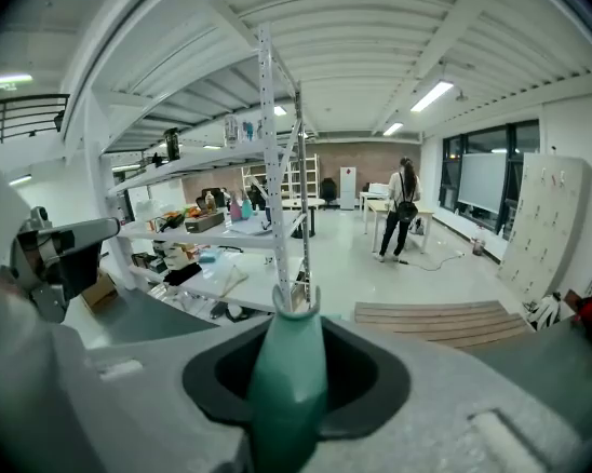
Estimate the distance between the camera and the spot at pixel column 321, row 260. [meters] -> 2.51
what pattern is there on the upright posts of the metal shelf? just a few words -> rows of small holes
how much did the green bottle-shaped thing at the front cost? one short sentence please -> i can't tell its price from the photo.
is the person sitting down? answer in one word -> no
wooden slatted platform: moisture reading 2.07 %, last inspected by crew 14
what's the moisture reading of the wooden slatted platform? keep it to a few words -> 2.07 %
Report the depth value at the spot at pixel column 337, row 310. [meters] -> 1.57
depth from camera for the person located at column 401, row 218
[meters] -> 1.97
